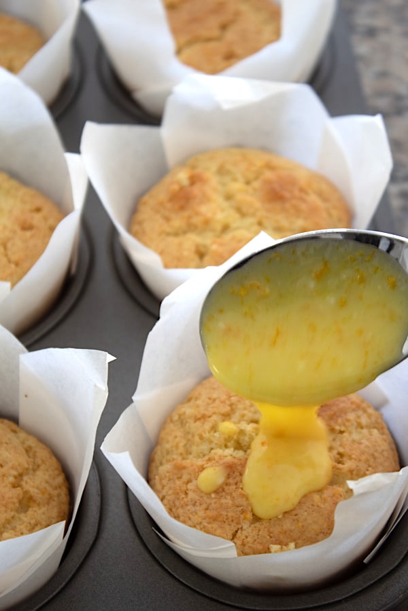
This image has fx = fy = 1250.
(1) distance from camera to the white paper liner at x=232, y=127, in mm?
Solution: Approx. 404 mm.
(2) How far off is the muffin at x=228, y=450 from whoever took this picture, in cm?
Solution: Approx. 33.2 cm.
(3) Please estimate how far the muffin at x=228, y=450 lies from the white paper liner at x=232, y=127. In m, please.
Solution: Approx. 0.120 m.
